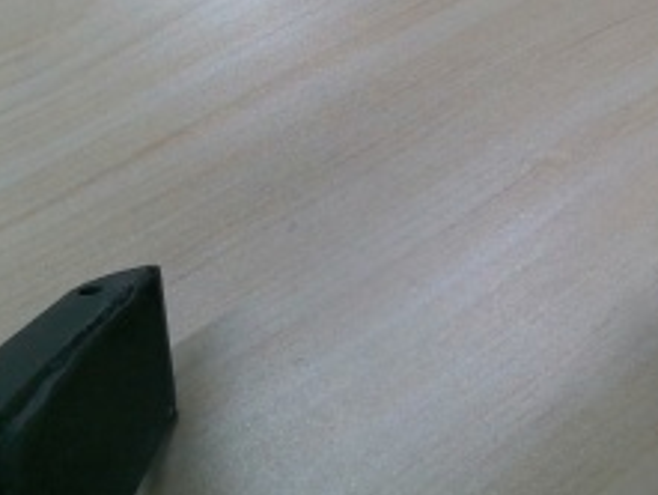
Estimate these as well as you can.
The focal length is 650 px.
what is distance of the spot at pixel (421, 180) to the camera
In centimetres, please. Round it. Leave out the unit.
13
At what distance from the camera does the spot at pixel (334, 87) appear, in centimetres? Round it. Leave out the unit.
14
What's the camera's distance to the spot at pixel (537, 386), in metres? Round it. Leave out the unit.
0.11
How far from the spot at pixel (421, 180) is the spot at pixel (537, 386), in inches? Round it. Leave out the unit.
2
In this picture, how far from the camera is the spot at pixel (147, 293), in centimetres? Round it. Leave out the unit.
9
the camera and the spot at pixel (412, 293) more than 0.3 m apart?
no
